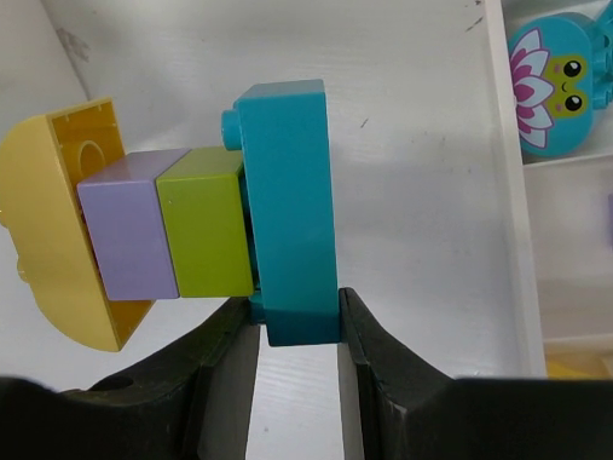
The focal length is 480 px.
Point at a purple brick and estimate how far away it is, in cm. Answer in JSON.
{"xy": [119, 197], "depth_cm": 10.9}
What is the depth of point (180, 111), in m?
0.30
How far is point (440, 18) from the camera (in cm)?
26.6
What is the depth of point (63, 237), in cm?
11.4
